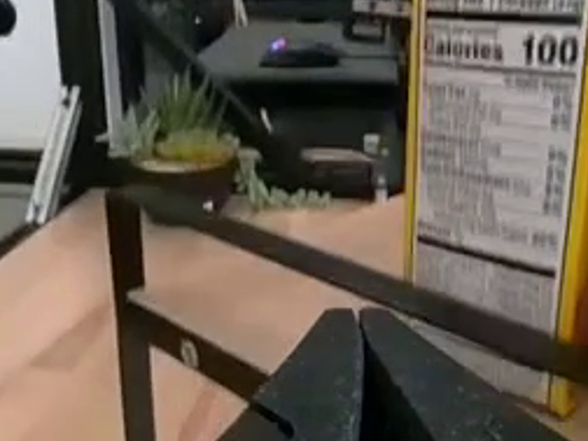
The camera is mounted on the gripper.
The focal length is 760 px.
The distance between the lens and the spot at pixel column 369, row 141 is 0.96 m.
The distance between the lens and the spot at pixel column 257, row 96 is 1.16 m.
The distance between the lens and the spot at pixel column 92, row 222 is 0.71 m.
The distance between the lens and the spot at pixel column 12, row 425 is 0.41 m.
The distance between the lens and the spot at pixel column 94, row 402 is 0.43 m.
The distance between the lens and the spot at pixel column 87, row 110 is 0.79 m.
